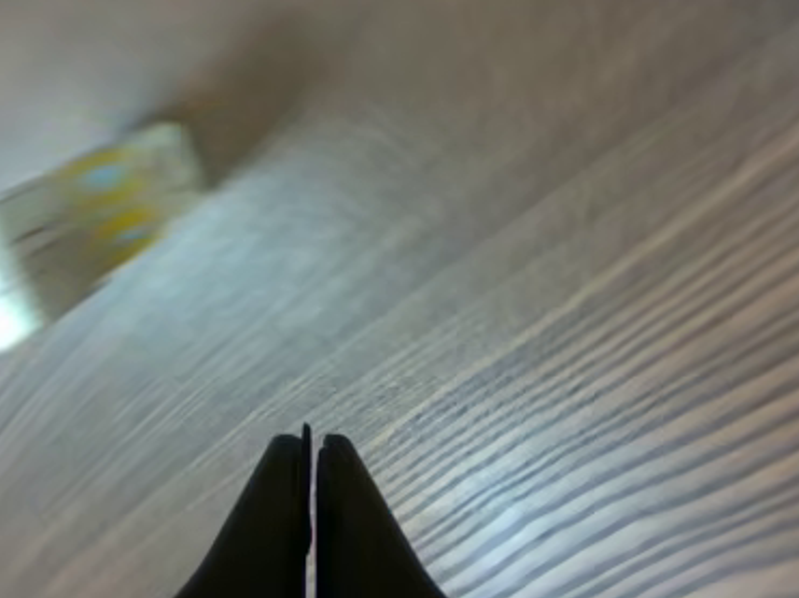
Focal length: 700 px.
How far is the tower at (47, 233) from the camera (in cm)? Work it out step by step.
True size: about 3.1 cm
Endpoints: (22, 184), (82, 300)
Size in the image = sqrt((82 - 22)^2 + (300 - 184)^2) = 131 px
Depth = focal length * true size / size in the image = 700 * 3.1 / 131 = 16.6 cm
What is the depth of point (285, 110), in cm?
21.5
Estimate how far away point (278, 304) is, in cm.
24.0
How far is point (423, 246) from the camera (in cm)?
21.4
